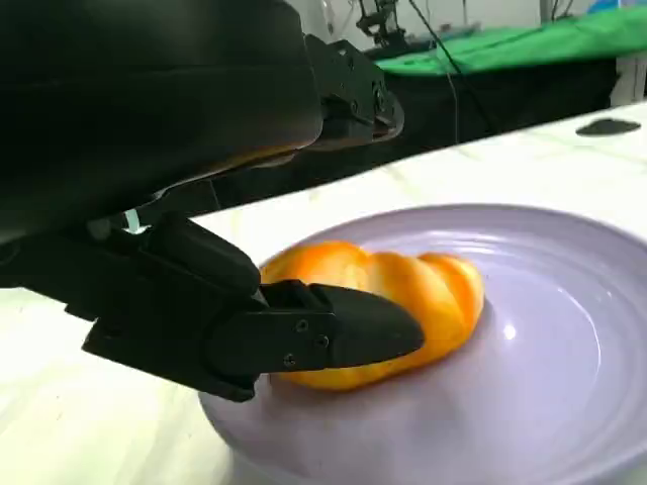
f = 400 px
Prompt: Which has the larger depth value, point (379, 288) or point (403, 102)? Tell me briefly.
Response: point (403, 102)

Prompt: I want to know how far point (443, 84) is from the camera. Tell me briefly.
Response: Around 68.5 cm.

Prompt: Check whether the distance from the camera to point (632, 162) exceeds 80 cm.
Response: Nope.

